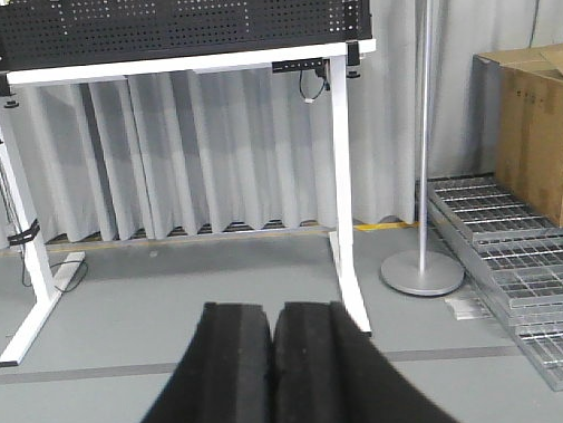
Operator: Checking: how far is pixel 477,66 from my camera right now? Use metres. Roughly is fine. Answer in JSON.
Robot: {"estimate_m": 2.2}
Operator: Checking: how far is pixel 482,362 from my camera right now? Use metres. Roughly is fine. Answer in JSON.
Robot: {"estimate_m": 1.5}
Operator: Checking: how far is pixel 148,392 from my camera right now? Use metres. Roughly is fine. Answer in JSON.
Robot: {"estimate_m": 1.5}
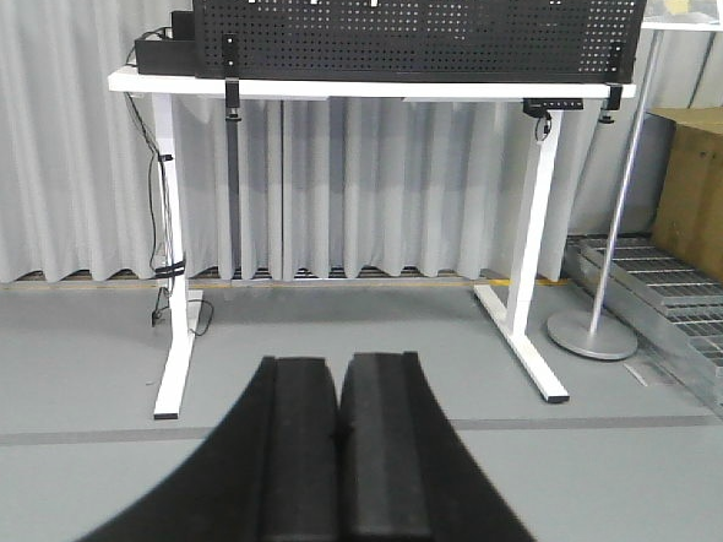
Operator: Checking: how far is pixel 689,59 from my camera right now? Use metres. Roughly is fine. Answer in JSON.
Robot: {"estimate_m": 2.3}
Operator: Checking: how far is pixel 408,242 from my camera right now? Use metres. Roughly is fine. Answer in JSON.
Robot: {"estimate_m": 2.3}
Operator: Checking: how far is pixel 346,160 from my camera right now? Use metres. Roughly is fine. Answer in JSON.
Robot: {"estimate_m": 2.1}
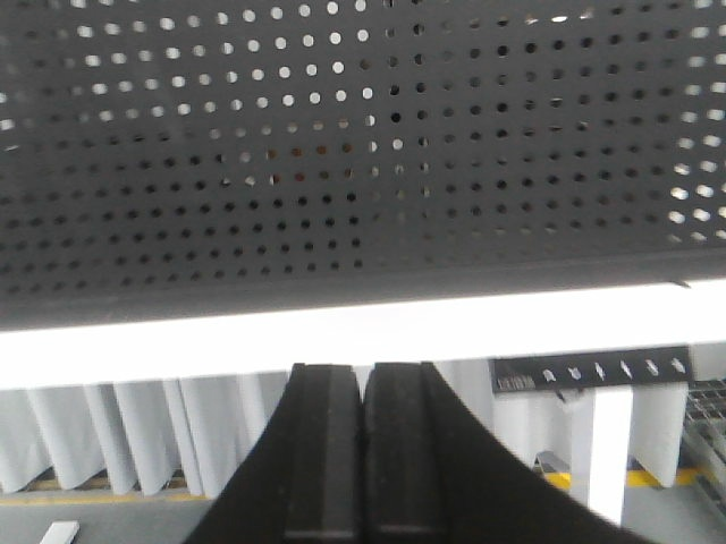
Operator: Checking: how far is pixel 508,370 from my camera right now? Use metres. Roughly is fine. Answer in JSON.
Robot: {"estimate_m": 0.4}
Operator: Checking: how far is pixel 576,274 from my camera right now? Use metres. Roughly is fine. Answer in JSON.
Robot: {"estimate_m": 0.4}
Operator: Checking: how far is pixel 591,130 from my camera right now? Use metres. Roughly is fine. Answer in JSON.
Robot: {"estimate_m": 0.3}
